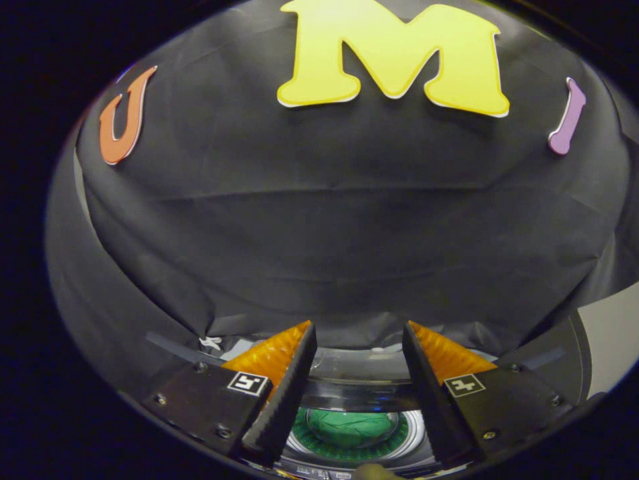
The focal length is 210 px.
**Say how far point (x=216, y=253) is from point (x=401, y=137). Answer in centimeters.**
47.3 cm

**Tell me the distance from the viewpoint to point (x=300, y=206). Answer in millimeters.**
Roughly 372 mm from the viewpoint.

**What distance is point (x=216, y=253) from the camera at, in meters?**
It's 0.478 m away.

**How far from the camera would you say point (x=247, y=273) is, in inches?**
Approximately 19.2 in.

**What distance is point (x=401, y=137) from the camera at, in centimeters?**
Depth: 26.7 cm.

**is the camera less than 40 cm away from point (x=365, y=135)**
yes

